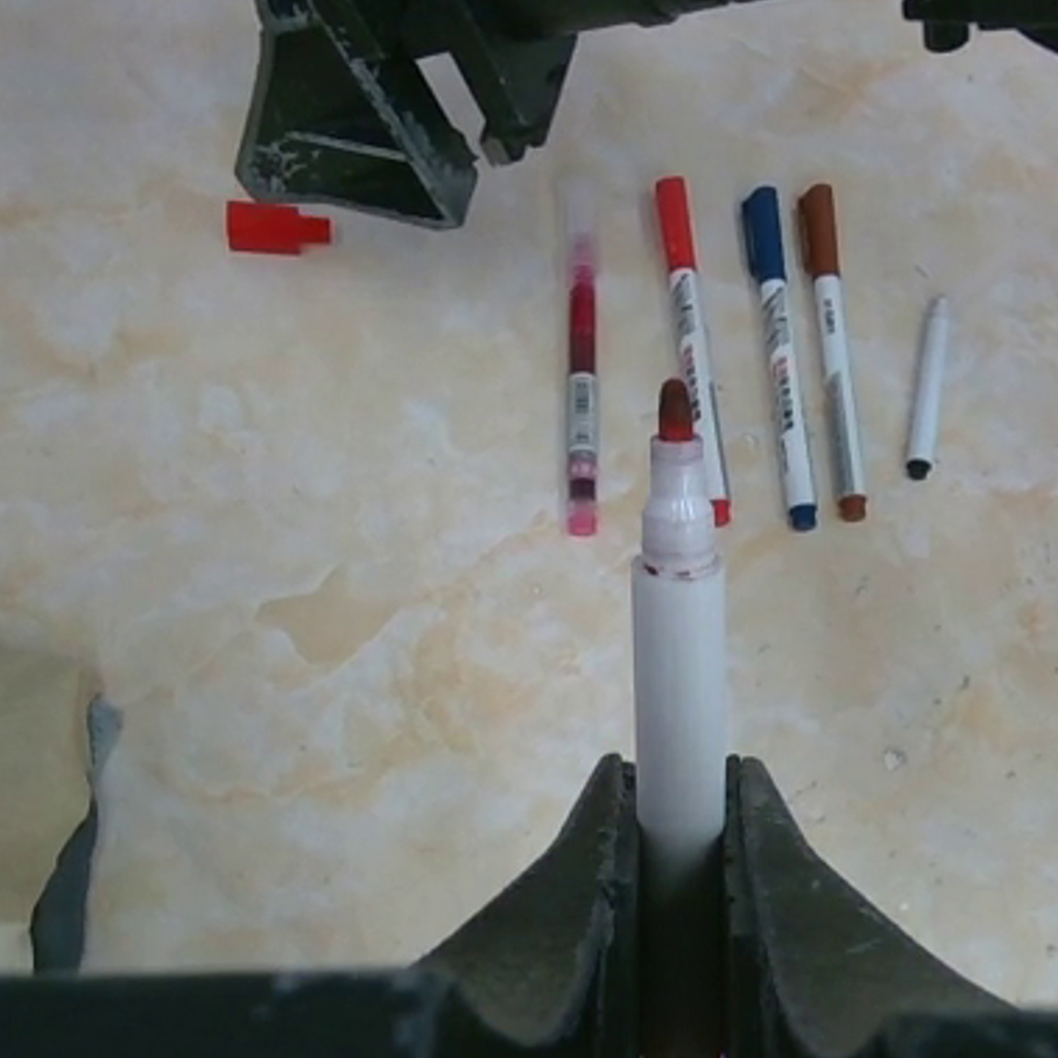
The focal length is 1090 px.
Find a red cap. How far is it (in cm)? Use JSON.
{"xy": [263, 227], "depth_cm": 36.6}
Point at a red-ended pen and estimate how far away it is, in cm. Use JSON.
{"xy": [579, 199], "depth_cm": 41.3}
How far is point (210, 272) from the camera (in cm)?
36.5
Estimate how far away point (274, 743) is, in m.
0.335
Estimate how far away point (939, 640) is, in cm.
41.1
